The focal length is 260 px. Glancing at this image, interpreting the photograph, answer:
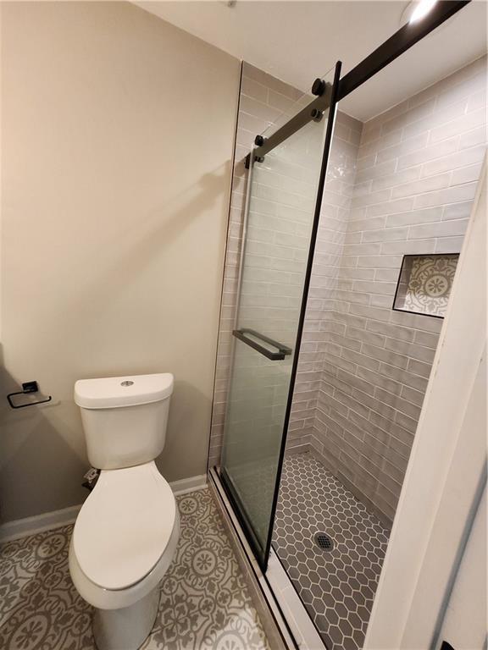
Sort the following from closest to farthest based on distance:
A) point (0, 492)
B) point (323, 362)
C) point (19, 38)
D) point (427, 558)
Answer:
point (427, 558) → point (19, 38) → point (0, 492) → point (323, 362)

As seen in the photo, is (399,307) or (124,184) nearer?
(124,184)

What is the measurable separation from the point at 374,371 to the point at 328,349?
41cm

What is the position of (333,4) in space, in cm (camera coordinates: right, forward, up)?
(35, 102, 127)

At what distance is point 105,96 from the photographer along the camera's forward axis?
3.67 ft

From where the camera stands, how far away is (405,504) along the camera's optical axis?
37 cm

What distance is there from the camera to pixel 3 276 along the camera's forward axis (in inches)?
43.1

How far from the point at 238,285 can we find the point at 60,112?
108 centimetres

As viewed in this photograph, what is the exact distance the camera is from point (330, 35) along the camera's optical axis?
45.0 inches

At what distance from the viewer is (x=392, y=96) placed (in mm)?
1456

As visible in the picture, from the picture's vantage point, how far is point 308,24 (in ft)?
3.61

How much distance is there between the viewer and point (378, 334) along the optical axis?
1600mm

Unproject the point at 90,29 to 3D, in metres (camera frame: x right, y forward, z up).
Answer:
(-0.63, 1.05, 1.21)

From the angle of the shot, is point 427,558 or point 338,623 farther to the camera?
point 338,623

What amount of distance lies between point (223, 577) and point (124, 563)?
0.64 meters

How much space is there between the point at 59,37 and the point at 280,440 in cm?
186

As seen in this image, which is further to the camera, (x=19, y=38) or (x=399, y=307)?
(x=399, y=307)

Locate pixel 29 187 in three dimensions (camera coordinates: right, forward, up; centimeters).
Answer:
(-90, 107, 58)

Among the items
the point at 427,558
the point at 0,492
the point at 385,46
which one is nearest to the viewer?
the point at 427,558

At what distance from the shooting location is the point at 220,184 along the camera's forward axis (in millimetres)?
1389

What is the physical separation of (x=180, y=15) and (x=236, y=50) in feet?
0.92

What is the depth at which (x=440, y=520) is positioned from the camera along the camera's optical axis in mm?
317

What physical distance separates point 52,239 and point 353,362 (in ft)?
5.98
